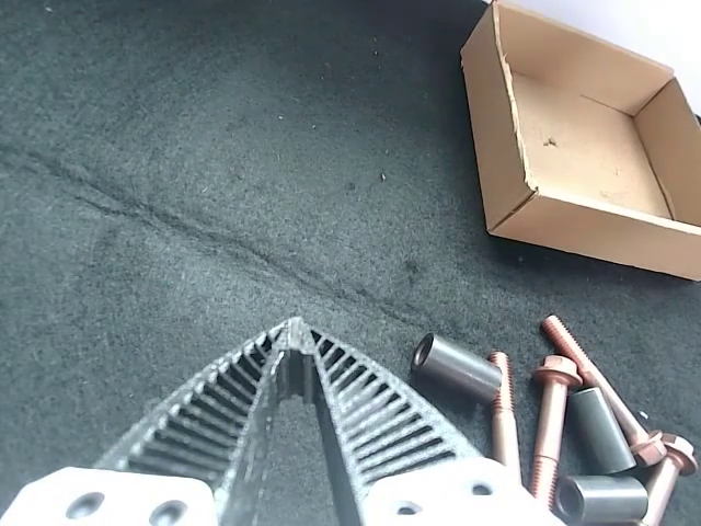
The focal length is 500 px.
The camera is separated from the spot at [301, 203] by 228 millimeters.
The depth of the spot at [90, 59] is 223 millimeters.
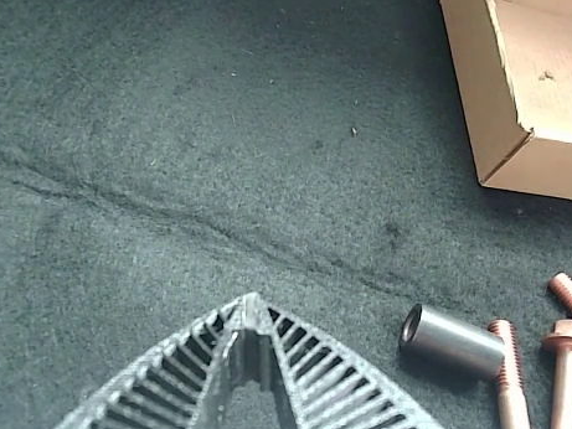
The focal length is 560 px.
The camera is separated from the spot at [335, 123] by 253 millimeters.
The depth of the spot at [370, 409] is 95 millimeters.
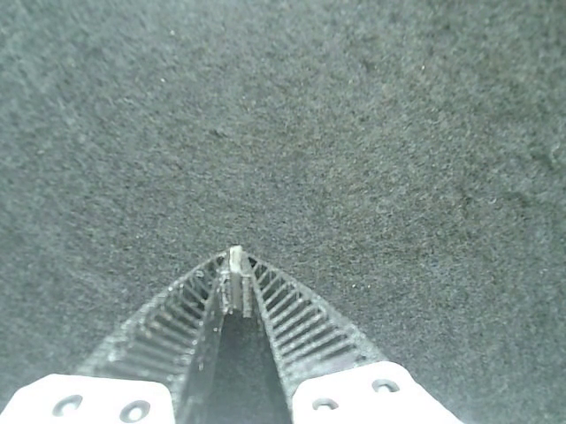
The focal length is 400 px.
The camera is separated from the spot at [328, 238] by 151 millimeters.
The depth of the spot at [223, 212] is 148 millimeters.
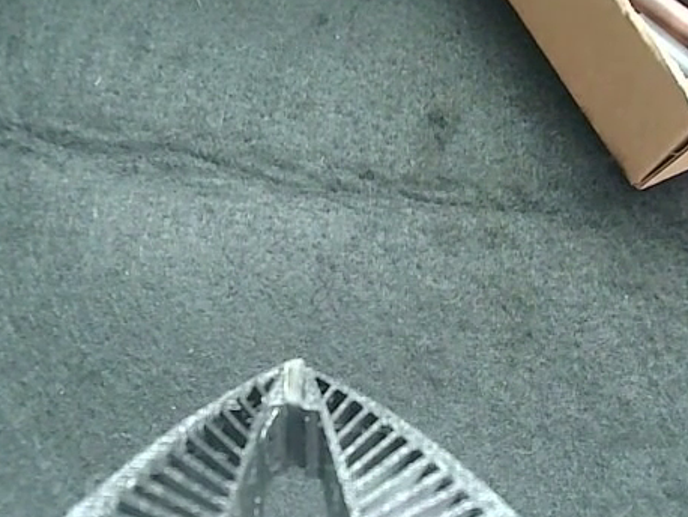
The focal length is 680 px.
The camera is separated from the spot at [114, 74] by 199 millimeters.
The depth of the spot at [250, 307] is 175 millimeters.
